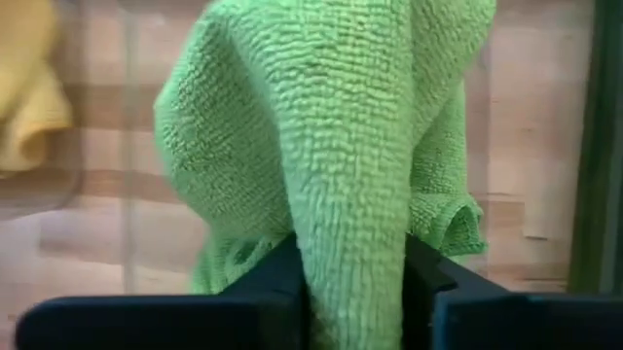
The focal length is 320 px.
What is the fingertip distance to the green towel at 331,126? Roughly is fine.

0.05 meters

